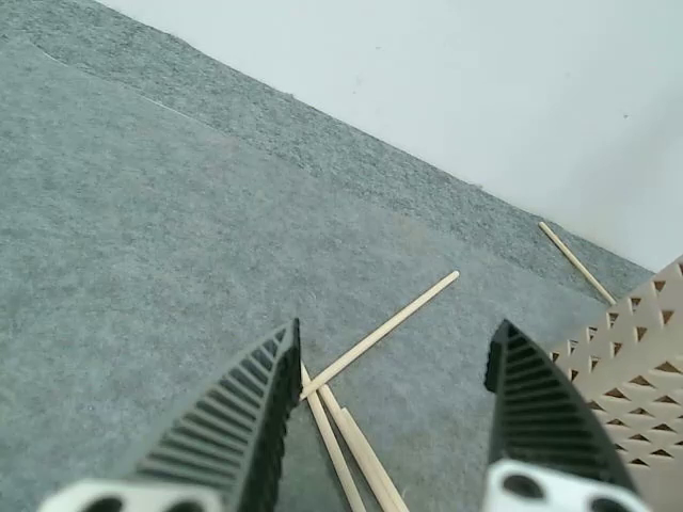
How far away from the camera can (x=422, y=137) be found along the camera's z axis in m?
0.474

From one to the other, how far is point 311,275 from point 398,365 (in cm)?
6.5

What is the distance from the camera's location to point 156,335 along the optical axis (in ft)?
0.656

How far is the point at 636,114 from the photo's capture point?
1.452ft

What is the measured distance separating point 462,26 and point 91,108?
29.7cm

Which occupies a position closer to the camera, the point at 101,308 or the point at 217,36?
the point at 101,308

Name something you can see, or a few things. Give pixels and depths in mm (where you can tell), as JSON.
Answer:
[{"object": "slanted chopstick", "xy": [384, 331], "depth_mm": 259}, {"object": "basket", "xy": [640, 341]}]

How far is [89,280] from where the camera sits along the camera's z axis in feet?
0.652

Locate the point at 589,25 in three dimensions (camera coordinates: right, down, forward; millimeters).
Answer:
(208, -184, 390)

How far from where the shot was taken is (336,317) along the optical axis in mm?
246

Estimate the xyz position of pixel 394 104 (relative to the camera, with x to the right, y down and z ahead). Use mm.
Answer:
(58, -138, 448)

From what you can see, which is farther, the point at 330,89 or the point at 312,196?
the point at 330,89

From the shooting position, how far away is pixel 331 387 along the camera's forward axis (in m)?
0.221

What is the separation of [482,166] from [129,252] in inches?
15.04

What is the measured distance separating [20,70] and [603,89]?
1.443 feet

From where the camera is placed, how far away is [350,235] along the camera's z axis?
0.294 metres

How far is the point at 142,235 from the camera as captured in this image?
222mm

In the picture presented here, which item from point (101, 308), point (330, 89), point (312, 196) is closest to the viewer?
point (101, 308)
